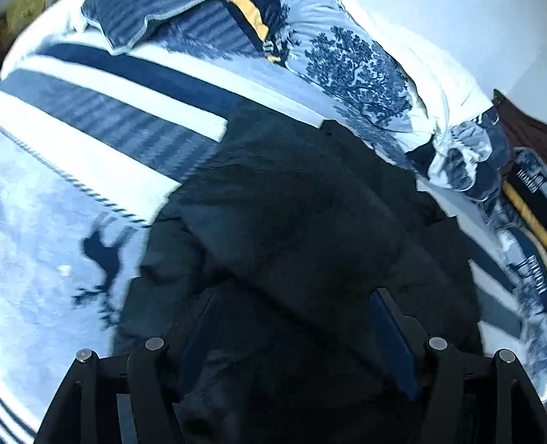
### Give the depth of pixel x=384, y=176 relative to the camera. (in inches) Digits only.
16.4

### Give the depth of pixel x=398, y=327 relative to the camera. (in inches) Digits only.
3.2

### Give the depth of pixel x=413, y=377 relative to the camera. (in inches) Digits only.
2.4

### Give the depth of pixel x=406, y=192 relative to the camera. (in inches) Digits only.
16.9

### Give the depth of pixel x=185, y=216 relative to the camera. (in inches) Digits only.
9.0

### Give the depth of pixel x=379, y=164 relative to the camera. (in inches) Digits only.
16.8

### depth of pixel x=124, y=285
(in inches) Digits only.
8.2

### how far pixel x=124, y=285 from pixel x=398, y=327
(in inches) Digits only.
8.8

